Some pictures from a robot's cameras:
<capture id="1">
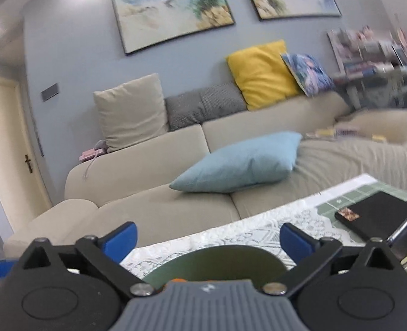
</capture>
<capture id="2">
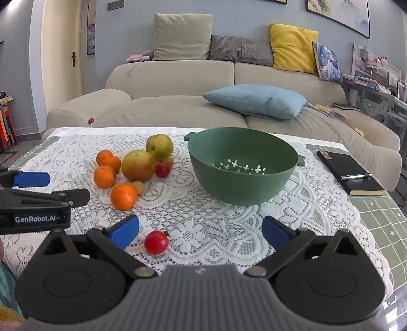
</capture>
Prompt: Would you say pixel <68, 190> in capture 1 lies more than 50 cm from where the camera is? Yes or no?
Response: yes

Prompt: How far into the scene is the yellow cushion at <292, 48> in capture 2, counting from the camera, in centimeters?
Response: 111.6

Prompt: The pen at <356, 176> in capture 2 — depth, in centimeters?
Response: 37.1

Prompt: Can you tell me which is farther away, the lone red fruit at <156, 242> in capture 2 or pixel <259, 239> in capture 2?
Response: pixel <259, 239> in capture 2

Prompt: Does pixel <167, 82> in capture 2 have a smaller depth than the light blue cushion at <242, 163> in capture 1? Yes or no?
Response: no

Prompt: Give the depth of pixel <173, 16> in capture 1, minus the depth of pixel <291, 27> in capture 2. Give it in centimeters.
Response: 28.4

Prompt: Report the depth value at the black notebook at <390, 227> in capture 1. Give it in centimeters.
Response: 27.8

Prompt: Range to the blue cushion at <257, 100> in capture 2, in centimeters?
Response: 76.9

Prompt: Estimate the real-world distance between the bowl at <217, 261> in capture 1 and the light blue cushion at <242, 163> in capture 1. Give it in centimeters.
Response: 45.8

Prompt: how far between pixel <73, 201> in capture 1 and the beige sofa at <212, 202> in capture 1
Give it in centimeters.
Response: 93.4

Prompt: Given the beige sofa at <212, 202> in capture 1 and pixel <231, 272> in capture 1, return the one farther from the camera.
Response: beige sofa at <212, 202> in capture 1

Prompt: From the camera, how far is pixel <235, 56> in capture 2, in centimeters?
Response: 121.5

